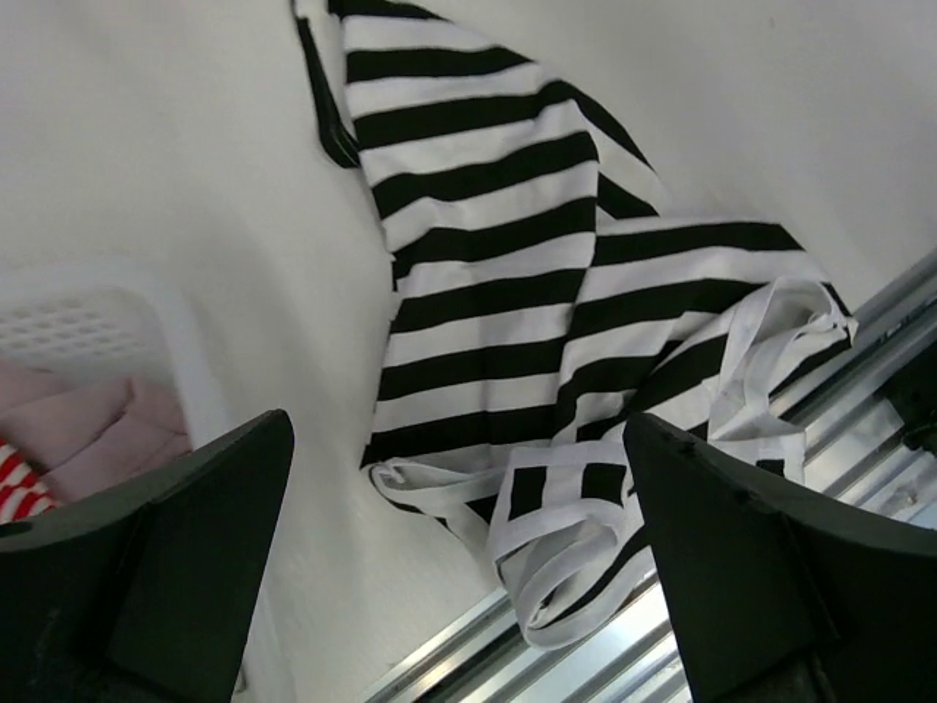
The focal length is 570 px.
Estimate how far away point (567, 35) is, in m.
0.365
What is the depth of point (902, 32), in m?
0.386
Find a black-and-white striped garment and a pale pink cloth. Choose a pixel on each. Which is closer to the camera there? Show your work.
Black-and-white striped garment: pixel (564, 311), depth ≈ 31.0 cm
Pale pink cloth: pixel (95, 435), depth ≈ 27.2 cm
Comparison: 27.2 < 31.0
Closer to the camera: pale pink cloth
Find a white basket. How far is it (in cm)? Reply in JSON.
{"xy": [103, 318], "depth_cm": 25.2}
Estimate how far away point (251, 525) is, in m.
0.123
